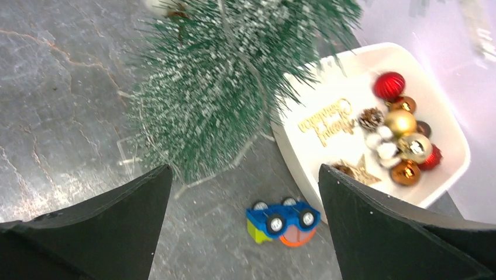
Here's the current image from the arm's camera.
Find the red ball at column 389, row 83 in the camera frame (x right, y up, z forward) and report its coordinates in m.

0.286, 0.116, 0.501

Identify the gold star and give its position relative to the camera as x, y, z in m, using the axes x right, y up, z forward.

0.206, -0.057, 0.457

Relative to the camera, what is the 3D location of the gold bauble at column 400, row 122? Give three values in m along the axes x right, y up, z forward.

0.288, 0.035, 0.471

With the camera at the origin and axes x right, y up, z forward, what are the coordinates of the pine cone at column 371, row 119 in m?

0.231, 0.039, 0.467

